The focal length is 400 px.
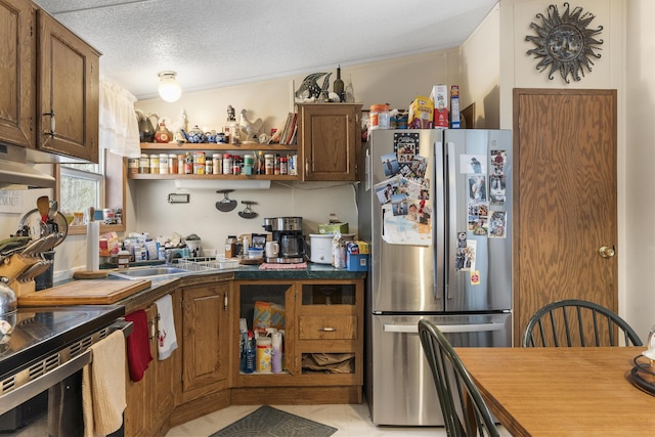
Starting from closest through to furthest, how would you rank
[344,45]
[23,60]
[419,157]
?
[23,60] → [419,157] → [344,45]

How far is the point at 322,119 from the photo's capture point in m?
2.87

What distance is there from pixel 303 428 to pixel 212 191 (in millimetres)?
1873

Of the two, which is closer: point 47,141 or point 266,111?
point 47,141

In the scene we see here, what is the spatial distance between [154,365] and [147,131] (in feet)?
5.80

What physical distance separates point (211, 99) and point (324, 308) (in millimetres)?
1895

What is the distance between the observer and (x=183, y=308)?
2326 millimetres

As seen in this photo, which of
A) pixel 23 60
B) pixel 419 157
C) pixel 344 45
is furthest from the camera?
pixel 344 45

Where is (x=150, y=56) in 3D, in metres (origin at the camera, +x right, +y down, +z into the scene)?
(-1.08, -0.99, 2.45)

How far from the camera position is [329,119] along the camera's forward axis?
287cm

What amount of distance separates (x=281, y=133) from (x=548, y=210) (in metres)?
1.92

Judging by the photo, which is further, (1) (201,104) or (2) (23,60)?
(1) (201,104)

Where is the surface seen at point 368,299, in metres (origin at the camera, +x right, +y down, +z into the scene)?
(0.26, 0.51, 2.53)

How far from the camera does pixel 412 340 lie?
2352 mm

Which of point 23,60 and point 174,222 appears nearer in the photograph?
point 23,60

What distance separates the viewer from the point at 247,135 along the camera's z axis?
10.3ft

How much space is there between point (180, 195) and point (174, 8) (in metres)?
1.58

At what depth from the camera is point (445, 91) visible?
2514 mm

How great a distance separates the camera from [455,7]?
99.2 inches

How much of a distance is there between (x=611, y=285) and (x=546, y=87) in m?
1.32

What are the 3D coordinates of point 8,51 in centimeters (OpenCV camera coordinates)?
(-113, -59, 143)

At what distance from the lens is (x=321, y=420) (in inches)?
96.4

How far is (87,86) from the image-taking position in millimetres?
1903
